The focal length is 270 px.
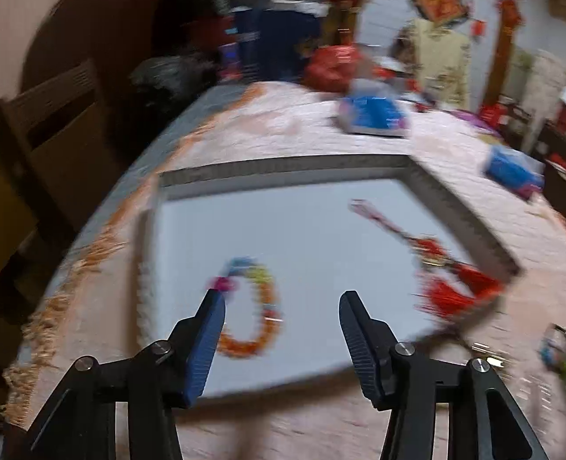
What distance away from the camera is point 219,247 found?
241 mm

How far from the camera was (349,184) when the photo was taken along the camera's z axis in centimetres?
33.2

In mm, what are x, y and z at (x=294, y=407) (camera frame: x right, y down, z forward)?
(7, 112, 144)

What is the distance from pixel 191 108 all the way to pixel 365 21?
2.566 m

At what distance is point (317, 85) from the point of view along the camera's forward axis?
0.716m

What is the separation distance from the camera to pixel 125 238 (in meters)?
0.244

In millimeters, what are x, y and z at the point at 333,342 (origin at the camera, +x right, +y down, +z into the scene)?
(37, 81, 181)

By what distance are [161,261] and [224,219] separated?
0.080 m

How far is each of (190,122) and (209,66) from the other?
652mm

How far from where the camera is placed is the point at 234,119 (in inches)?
19.36

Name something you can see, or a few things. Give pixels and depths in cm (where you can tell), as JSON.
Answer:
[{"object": "pink worktop", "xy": [284, 450], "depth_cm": 12.2}, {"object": "multicoloured bead bracelet", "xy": [251, 307]}, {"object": "red tassel charm", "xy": [438, 271], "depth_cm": 23.5}, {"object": "tray", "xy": [284, 166], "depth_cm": 30.7}]

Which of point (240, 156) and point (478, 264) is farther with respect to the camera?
point (240, 156)

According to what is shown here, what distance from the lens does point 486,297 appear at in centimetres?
17.7

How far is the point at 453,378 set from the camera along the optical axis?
6.2 cm

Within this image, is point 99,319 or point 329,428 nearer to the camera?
point 329,428

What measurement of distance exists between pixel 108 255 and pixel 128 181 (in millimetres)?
143

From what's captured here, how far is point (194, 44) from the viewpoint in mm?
1026
